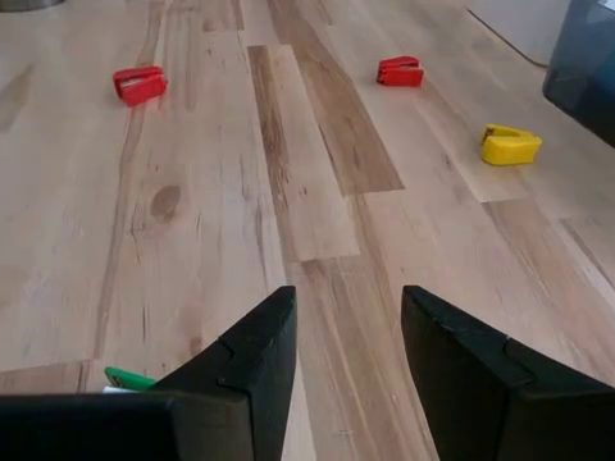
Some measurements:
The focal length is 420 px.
Operator: Would the gripper have to move left or right to meet the yellow stapler at (510, 145)? Format: JSON
Robot: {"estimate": "right"}
Operator: The yellow stapler at (510, 145): how far in front of the fingers, along the direction the hand points, in centimeters? Format: JSON
Robot: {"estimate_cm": 19.7}
